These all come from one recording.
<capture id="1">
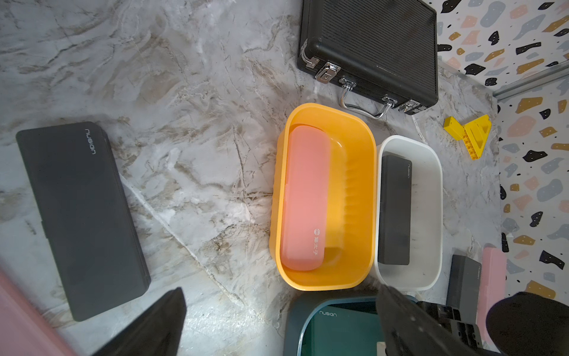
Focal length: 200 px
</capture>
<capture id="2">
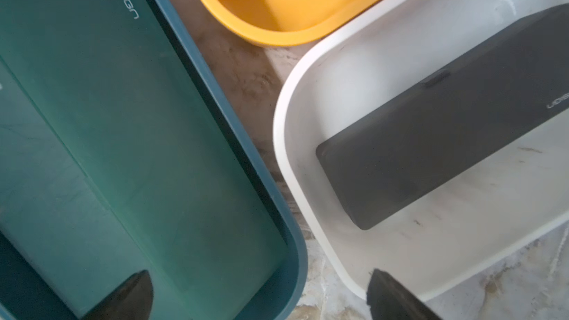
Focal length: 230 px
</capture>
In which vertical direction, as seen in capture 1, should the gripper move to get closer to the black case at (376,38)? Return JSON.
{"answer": "up"}

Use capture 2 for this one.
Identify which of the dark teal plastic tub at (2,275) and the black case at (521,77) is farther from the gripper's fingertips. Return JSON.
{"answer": "black case"}

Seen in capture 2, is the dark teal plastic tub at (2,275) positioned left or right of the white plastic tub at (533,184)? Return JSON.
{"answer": "left"}

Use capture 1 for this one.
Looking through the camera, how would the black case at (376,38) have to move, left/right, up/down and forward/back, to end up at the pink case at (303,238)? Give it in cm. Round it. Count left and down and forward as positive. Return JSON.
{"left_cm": 13, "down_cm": 32, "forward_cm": -4}

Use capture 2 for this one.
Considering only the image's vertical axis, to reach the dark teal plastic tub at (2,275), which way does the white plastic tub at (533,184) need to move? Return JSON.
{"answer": "down"}

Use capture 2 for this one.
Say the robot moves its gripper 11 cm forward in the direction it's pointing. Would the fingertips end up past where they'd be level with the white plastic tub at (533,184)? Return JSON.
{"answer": true}

